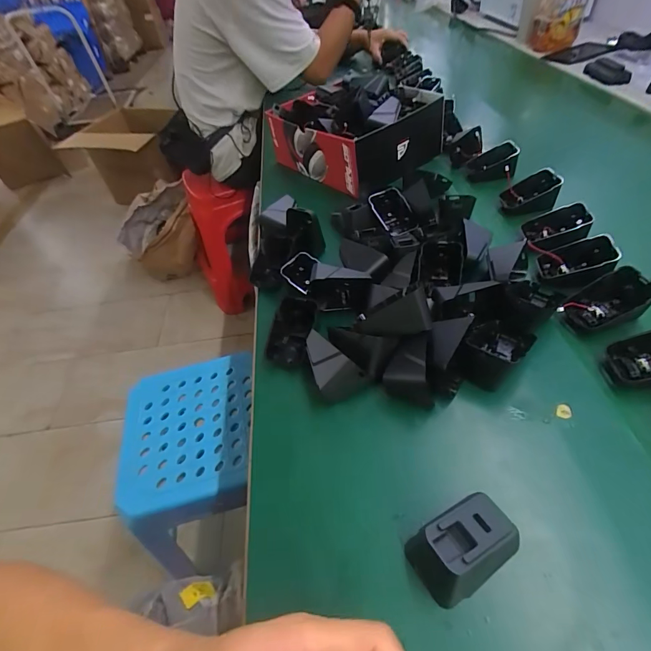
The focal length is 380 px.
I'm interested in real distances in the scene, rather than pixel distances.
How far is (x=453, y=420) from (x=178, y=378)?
1.925 ft

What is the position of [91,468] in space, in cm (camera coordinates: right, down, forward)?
(-77.5, 47.5, 125.6)

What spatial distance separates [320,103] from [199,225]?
31.95 inches

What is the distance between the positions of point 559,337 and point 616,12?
1.38 m

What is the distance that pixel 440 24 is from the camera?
154.7 centimetres

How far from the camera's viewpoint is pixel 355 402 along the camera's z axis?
1.097 ft

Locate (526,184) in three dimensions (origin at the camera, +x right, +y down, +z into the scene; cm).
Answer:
(27.5, -19.2, 51.7)

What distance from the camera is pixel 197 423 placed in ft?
2.23

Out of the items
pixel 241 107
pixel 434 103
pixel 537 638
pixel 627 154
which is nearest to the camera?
pixel 537 638

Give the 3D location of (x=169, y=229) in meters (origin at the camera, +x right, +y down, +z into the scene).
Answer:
(-0.614, -0.376, 1.487)

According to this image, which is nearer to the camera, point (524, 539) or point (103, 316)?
point (524, 539)

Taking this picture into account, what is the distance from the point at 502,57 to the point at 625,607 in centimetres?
135.4

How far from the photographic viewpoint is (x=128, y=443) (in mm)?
671

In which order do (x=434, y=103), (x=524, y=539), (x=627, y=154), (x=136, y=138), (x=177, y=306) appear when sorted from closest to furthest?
(x=524, y=539) → (x=434, y=103) → (x=627, y=154) → (x=177, y=306) → (x=136, y=138)

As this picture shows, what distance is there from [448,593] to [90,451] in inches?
53.42

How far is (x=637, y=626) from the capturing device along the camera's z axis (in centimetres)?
21.3

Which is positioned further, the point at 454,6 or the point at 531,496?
the point at 454,6

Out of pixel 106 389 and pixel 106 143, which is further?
pixel 106 143

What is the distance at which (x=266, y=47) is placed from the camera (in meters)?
0.90

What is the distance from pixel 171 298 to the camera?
158.9cm

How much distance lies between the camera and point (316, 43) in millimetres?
883

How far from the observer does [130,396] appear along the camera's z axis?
0.73 m

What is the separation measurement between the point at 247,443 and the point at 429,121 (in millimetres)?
592
